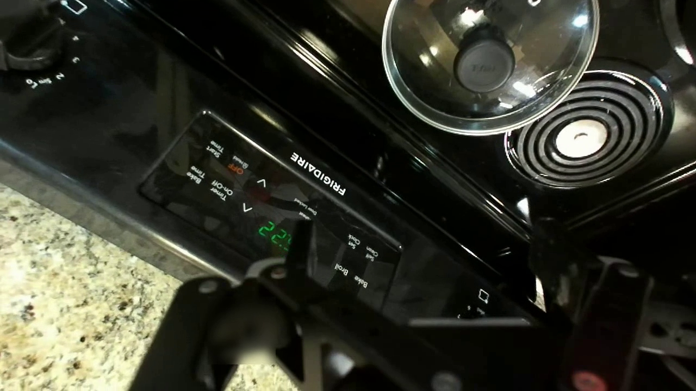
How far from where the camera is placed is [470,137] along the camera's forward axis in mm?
506

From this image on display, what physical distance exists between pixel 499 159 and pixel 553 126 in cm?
7.6

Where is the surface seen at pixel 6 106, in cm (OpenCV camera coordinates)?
(-22.9, -6.0, 26.6)

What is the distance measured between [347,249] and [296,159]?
9.5cm

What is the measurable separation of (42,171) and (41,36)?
9.7 cm

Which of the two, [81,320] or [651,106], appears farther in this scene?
[651,106]

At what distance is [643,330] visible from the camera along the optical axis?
0.088m

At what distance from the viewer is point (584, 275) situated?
12.6 cm

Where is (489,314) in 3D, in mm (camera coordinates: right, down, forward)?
(153, 131, 441)

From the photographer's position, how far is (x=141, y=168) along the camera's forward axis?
11.74 inches

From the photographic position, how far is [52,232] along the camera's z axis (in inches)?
12.09

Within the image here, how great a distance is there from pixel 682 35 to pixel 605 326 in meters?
0.439

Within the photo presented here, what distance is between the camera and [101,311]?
30.7cm

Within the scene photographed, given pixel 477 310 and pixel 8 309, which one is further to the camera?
pixel 477 310

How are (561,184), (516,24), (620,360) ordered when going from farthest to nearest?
1. (561,184)
2. (516,24)
3. (620,360)

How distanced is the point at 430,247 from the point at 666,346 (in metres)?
0.309

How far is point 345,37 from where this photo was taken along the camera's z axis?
455 mm

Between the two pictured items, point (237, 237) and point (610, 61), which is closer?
point (237, 237)

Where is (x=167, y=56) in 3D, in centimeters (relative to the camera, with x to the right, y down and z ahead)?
(-15.4, -11.8, 33.5)

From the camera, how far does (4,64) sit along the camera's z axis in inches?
10.26

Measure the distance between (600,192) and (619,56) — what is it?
7.27 inches

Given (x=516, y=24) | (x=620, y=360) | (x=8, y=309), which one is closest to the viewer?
(x=620, y=360)

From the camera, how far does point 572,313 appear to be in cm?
13.3
